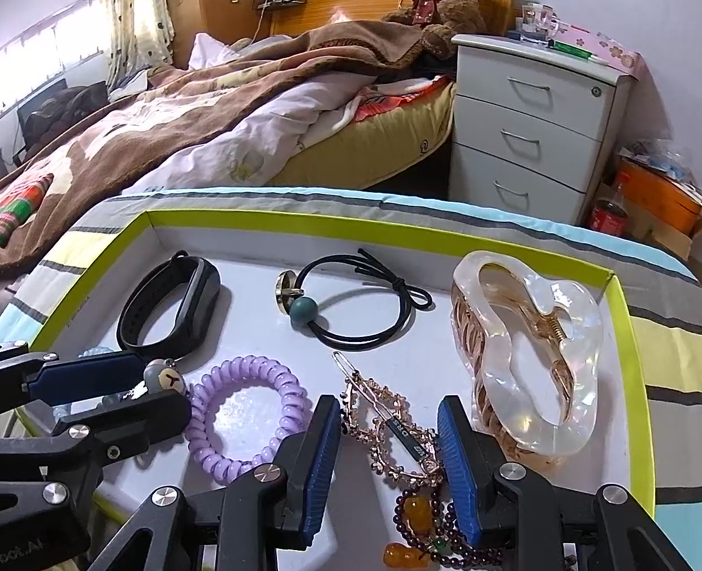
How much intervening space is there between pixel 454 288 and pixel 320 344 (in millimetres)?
62

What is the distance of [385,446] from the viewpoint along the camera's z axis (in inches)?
4.53

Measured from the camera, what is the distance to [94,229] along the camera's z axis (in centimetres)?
27.3

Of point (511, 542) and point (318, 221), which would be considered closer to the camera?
point (511, 542)

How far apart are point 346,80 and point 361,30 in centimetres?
28.4

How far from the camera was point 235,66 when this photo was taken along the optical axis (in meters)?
1.012

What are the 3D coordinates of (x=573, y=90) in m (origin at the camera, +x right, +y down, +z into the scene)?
(0.452, -0.432, 0.540)

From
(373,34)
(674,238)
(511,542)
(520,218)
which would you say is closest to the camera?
(511,542)

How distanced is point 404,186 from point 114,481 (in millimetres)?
1048

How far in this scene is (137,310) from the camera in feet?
0.545

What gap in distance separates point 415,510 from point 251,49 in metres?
1.859

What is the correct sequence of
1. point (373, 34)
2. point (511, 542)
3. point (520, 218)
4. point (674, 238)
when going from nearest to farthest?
point (511, 542) < point (520, 218) < point (674, 238) < point (373, 34)

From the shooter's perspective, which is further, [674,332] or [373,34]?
[373,34]

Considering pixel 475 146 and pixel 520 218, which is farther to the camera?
pixel 475 146

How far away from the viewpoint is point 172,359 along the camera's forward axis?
0.147 m

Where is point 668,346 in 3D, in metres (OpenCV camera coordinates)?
(0.172, 0.029, 0.128)

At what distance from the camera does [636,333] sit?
0.138 meters

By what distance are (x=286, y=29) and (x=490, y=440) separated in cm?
215.9

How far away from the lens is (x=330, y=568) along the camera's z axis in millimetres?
86

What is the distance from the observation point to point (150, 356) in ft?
0.465

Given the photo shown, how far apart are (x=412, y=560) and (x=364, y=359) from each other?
0.084 metres

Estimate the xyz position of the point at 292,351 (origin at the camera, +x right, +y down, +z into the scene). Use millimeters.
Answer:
(-26, 29, 151)

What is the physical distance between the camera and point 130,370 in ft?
0.414
